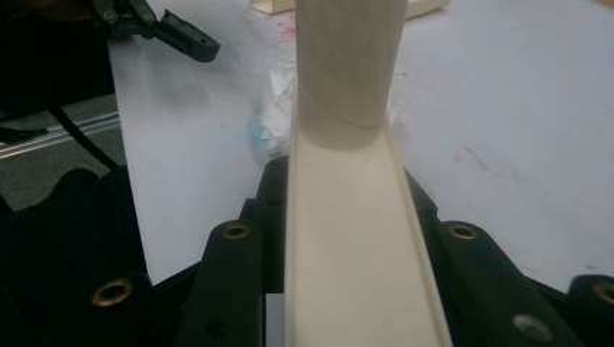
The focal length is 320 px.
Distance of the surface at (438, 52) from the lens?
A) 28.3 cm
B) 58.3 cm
A
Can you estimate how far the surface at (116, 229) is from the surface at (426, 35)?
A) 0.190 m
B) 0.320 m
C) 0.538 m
B
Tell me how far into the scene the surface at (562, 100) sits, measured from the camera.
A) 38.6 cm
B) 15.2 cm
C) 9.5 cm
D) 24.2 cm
D
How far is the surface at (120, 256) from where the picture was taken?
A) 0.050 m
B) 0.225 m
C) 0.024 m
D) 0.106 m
B
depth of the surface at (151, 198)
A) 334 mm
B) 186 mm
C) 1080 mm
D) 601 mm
B
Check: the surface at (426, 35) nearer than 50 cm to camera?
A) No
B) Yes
B
